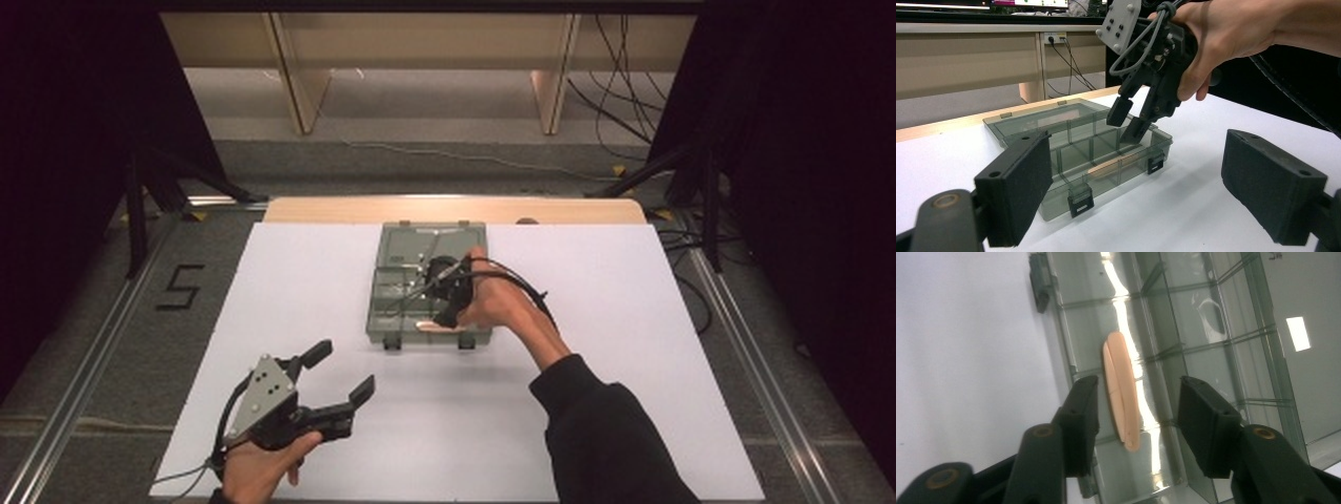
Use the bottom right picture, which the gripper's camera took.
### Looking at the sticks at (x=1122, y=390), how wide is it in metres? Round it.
About 0.02 metres.

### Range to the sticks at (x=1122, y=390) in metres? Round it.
About 0.15 metres.

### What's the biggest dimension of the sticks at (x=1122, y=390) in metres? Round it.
About 0.08 metres.

